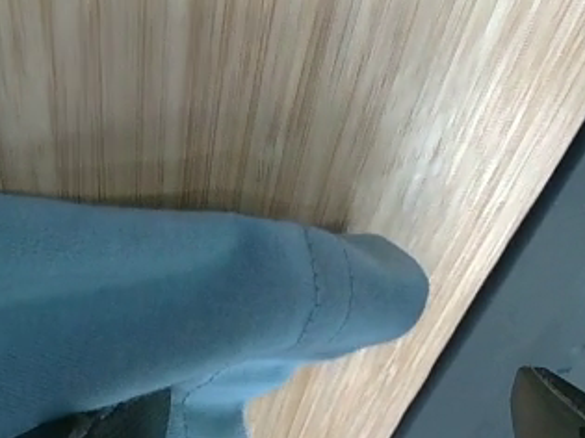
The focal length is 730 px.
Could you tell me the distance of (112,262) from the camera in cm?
10.9

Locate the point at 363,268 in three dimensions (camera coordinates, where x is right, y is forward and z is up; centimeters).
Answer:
(1.3, 13.2, -0.9)

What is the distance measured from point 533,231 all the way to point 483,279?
0.064 ft

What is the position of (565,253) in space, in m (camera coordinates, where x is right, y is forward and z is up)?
(0.070, 0.181, -0.009)

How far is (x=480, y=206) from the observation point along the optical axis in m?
0.153

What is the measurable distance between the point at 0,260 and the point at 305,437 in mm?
134

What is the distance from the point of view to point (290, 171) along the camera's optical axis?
0.122m

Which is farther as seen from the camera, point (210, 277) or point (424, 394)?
point (424, 394)

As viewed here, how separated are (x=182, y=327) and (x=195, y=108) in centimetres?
3.5

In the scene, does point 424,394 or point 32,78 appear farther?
point 424,394

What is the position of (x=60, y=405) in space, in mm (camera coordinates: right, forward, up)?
(-35, 111, -28)

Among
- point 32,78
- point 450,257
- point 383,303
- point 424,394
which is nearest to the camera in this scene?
point 32,78

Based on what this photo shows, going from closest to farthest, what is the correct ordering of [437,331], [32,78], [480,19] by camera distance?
[32,78] < [480,19] < [437,331]

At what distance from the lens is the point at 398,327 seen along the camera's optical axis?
0.472 ft

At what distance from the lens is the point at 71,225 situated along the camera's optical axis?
10.5cm

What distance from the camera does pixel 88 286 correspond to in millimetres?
108

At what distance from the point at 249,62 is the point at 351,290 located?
4.7cm

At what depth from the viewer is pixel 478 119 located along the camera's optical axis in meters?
0.130

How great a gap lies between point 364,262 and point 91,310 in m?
0.049

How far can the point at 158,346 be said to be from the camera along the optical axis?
0.381 ft

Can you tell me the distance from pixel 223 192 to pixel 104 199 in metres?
0.019

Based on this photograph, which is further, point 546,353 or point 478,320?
point 546,353

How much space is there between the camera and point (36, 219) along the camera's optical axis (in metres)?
0.103
